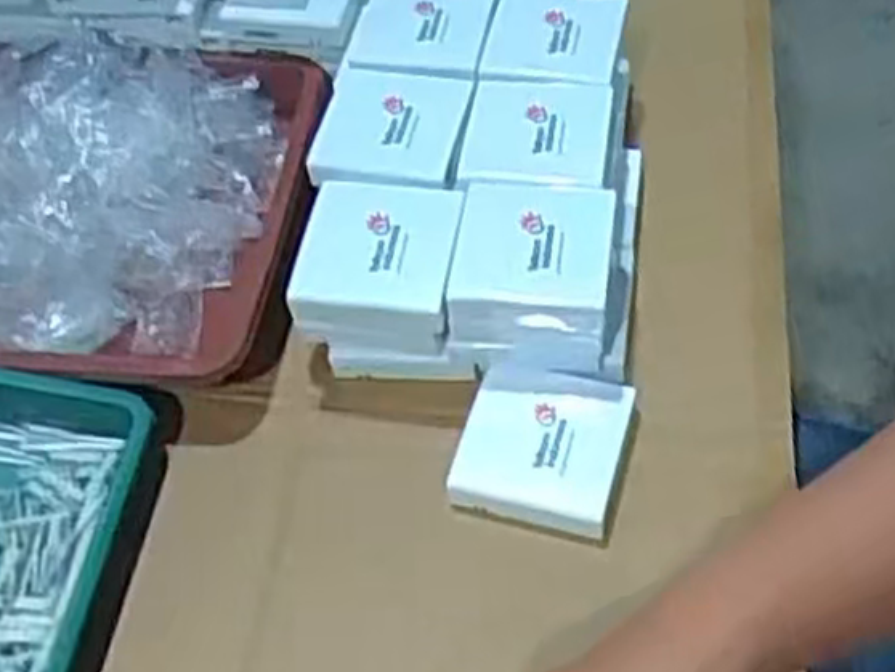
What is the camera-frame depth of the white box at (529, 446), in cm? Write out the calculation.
Edges: (461, 430), (622, 469)
Physical size across the view: about 9.0 cm
Apparent size = sqrt((622 - 461)^2 + (469 - 430)^2) = 166 px
Focal length: about 1150 px
Distance = focal length * physical size / apparent size = 1150 * 9.0 / 166 = 62.3 cm
